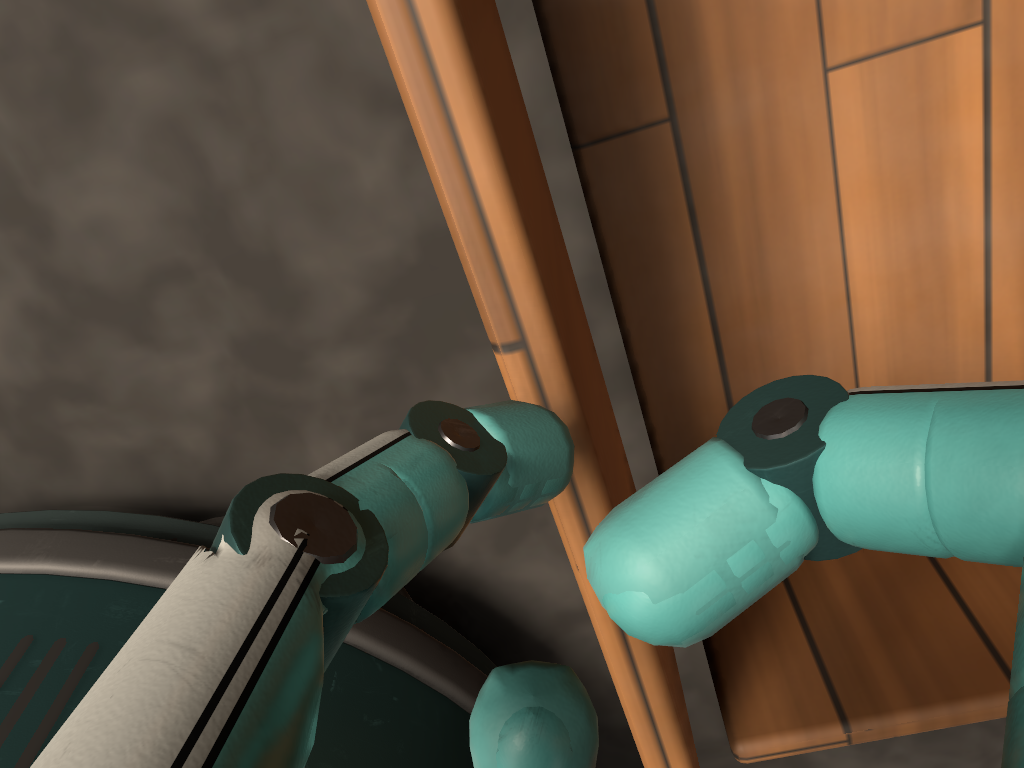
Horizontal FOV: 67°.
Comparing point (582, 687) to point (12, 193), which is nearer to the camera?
point (582, 687)

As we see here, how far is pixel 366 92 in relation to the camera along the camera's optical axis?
0.323 metres

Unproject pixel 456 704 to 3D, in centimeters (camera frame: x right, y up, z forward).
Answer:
(-2.7, -15.7, 38.0)

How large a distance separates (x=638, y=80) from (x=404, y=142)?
4.64 inches

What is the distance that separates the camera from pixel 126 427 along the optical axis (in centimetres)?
40.7

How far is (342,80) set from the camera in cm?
32.1

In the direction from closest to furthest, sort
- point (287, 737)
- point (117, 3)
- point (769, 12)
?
point (287, 737) → point (769, 12) → point (117, 3)

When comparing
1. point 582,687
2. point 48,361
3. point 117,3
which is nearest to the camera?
point 582,687

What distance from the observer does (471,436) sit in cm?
11.7

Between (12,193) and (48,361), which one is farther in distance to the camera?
(48,361)

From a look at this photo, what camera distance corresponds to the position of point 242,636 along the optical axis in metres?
0.069

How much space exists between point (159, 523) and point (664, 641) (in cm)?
35.3

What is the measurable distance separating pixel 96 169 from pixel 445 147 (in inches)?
10.75

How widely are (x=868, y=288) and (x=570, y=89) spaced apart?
0.134 meters

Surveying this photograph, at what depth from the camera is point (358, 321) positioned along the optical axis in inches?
14.79

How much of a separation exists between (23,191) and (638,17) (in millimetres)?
276

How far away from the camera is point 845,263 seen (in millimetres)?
286

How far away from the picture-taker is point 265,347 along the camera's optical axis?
1.257ft

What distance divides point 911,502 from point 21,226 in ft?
1.273

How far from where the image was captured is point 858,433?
0.086 m

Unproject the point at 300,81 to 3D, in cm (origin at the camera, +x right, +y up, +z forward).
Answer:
(-8.7, 12.5, 32.1)

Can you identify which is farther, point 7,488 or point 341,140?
point 7,488

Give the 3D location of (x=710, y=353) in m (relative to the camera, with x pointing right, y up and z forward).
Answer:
(0.078, 0.012, 0.305)
